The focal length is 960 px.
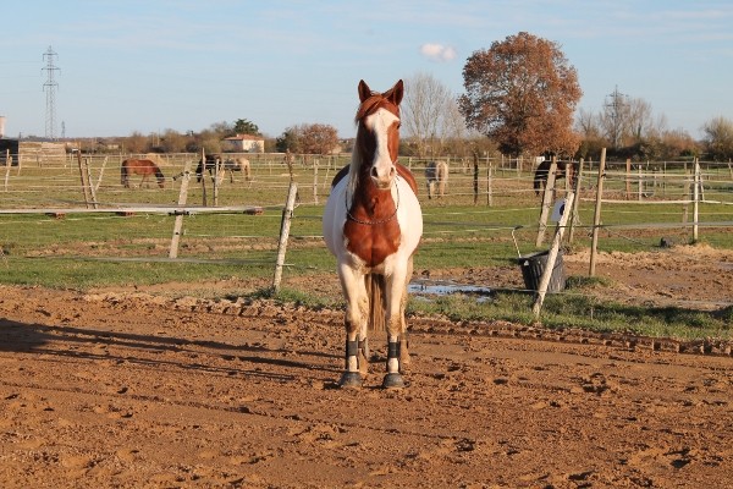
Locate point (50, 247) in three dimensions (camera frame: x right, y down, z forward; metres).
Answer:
(-6.00, 0.06, 18.31)

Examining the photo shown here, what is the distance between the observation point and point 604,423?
21.5 feet

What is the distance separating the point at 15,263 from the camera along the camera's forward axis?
16.2 m

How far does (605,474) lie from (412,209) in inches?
126

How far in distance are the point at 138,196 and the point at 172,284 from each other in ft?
57.4

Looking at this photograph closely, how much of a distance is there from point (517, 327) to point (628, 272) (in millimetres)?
5980

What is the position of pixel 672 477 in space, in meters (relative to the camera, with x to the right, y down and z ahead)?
(1.70, 1.29, 5.36)

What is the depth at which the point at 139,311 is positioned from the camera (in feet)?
37.9

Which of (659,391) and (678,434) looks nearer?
(678,434)

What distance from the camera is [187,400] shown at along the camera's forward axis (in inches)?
283

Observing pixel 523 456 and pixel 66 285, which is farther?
pixel 66 285

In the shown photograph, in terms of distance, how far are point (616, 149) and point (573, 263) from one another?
49962 millimetres

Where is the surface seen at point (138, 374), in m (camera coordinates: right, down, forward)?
(-1.92, 1.10, 8.12)

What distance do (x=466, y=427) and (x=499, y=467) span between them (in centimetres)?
91

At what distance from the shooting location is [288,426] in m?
6.43

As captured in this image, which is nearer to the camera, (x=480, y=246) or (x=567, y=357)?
(x=567, y=357)

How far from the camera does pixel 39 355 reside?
29.5 ft

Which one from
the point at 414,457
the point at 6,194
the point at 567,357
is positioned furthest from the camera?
the point at 6,194

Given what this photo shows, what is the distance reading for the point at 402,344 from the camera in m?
8.42

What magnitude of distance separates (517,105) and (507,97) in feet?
2.71

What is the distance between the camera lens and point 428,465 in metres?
5.55

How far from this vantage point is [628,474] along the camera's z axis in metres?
5.38

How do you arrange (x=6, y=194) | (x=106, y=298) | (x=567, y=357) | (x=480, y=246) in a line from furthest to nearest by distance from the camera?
(x=6, y=194) → (x=480, y=246) → (x=106, y=298) → (x=567, y=357)
